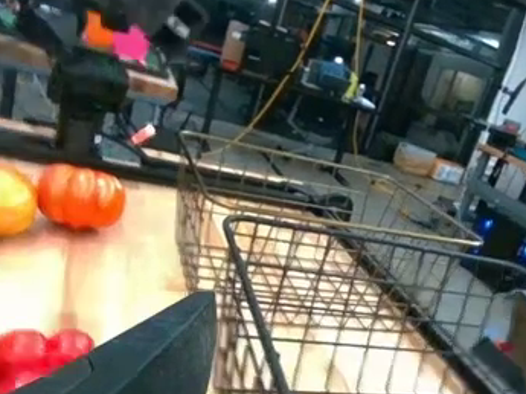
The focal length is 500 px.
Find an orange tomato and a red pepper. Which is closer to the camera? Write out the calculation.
Orange tomato: pixel (80, 193), depth ≈ 48.2 cm
Red pepper: pixel (22, 356), depth ≈ 22.8 cm
Comparison: 22.8 < 48.2
Closer to the camera: red pepper
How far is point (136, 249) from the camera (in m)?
0.515
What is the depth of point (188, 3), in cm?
51.6
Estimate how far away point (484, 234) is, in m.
3.445
